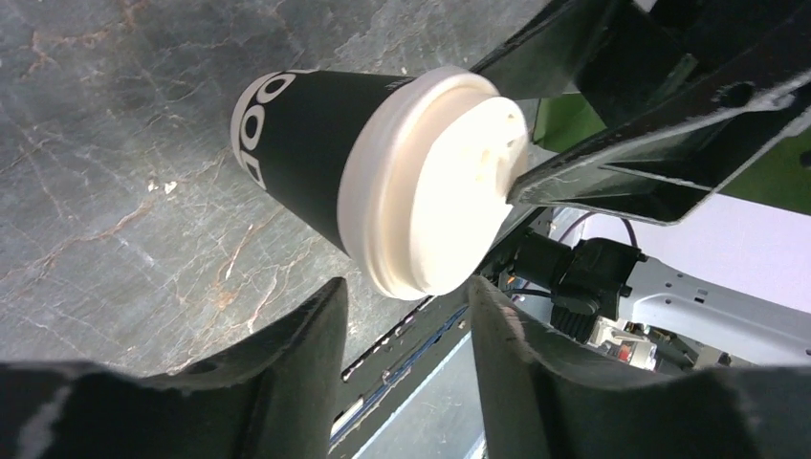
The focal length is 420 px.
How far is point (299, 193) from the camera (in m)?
0.155
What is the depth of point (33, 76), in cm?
13.9
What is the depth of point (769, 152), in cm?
34.6
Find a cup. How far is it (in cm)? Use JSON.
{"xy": [383, 153], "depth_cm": 12.9}
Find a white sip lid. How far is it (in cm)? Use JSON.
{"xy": [434, 166], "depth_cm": 13.3}
